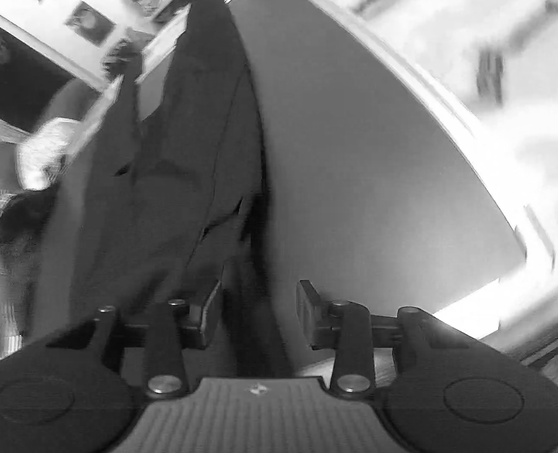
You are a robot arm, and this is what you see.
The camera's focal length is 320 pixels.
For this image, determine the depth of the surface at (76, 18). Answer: 165.7 centimetres.
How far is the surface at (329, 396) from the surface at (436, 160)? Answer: 16.5 centimetres.
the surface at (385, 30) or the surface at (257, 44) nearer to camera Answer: The surface at (385, 30).
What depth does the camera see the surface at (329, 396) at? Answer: 5.5 centimetres.
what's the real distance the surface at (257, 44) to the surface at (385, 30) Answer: 16.5 centimetres.
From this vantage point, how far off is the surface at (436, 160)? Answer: 17.5 centimetres.
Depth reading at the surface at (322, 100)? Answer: 24.5 centimetres.
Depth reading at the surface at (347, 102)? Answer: 23.0 centimetres.
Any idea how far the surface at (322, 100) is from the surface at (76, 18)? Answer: 255.1 centimetres.
